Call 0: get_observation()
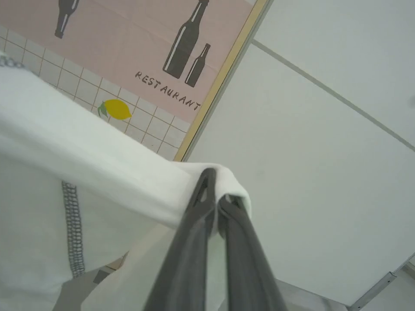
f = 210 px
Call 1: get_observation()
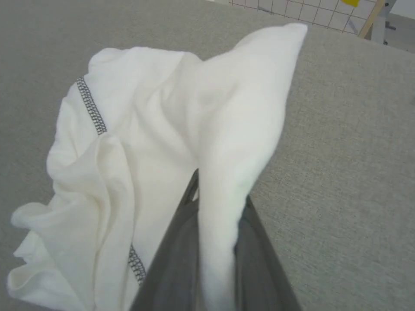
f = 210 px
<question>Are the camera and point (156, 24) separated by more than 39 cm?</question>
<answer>no</answer>
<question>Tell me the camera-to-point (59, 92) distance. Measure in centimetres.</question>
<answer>around 22.2 cm</answer>
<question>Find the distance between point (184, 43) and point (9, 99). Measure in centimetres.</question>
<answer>around 20.3 cm</answer>
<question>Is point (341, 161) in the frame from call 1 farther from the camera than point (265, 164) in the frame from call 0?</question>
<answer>no</answer>
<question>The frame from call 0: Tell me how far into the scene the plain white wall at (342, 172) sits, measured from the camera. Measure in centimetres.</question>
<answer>around 76.7 cm</answer>
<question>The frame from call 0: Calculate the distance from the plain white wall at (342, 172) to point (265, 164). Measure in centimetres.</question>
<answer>around 28.9 cm</answer>
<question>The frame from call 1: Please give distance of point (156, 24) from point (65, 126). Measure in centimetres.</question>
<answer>around 19.2 cm</answer>
